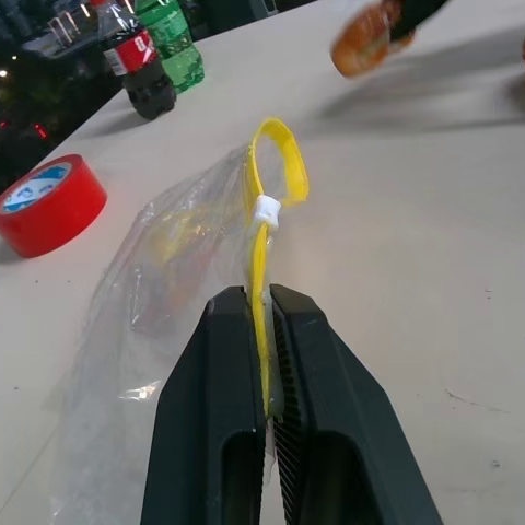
Edge to edge, the red tape roll located at column 46, row 208 spans 10 cm.
In camera coordinates, the red tape roll located at column 46, row 208 has a depth of 38 cm.
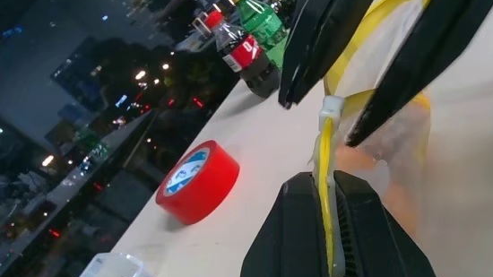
In camera coordinates, the red tape roll located at column 202, row 179 has a depth of 41 cm.
